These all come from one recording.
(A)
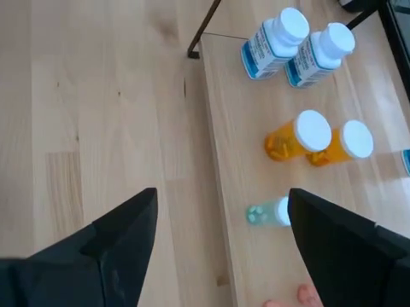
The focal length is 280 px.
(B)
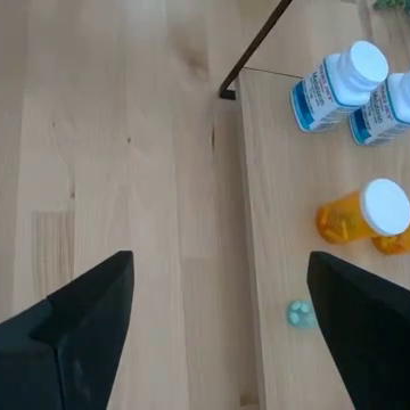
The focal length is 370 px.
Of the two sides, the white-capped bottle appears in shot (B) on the right.
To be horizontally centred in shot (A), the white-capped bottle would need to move left.
